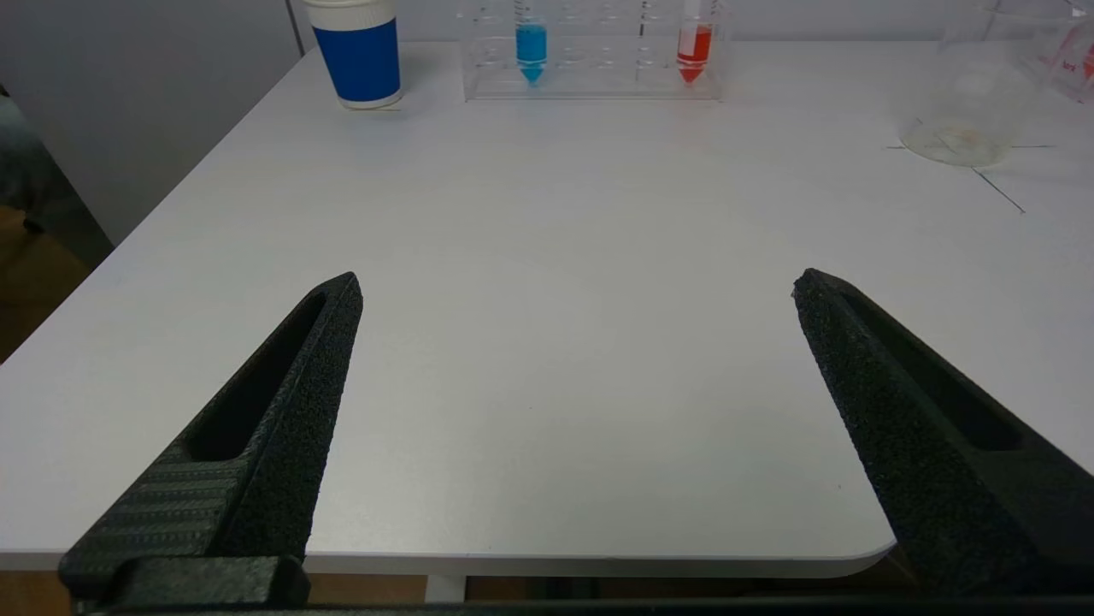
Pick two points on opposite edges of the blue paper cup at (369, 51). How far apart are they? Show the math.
Actual size ≈ 6.3 cm
Edge pixels: (323, 55), (396, 49)
Apparent size = sqrt((396 - 323)^2 + (55 - 49)^2) = 73 px
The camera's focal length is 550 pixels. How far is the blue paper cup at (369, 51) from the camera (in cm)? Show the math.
Distance from the camera = focal length * actual size / apparent size = 550 * 6.3 / 73 = 47.5 cm
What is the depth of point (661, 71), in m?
0.516
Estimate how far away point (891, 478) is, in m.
0.086
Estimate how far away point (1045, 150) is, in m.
0.440
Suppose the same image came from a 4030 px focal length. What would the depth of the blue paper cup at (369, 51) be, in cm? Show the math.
Distance from the camera = focal length * actual size / apparent size = 4030 * 6.3 / 73 = 347.8 cm
